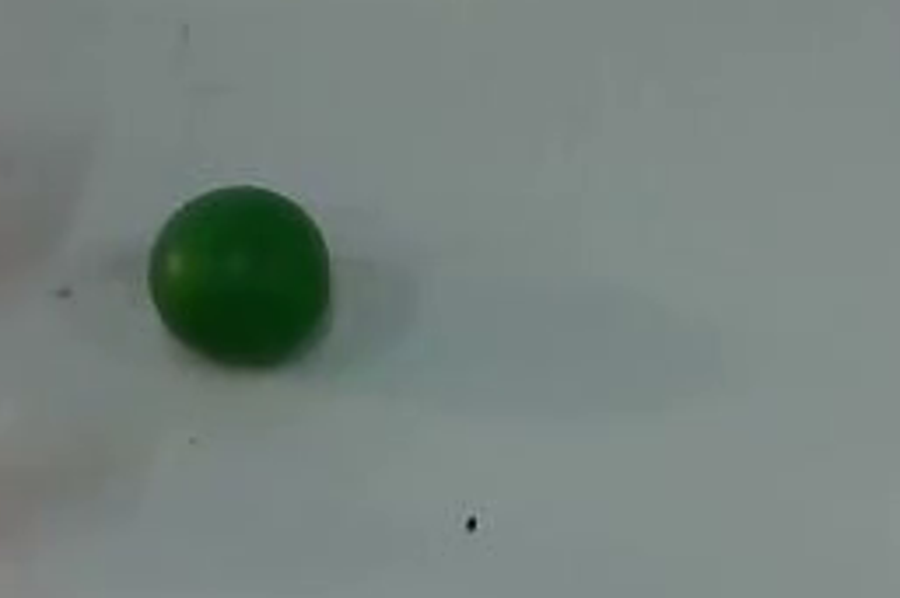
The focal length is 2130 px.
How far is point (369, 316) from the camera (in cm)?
53.6
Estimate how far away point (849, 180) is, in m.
0.564
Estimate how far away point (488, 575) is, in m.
0.482
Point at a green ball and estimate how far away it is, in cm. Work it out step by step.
Pixel: (236, 264)
Edge pixels: (148, 276), (327, 276)
Apparent span = 327 - 148 = 179 px
Physical span ≈ 4.2 cm
Distance from the camera = focal length · physical span / apparent span = 2130 · 4.2 / 179 = 50.0 cm
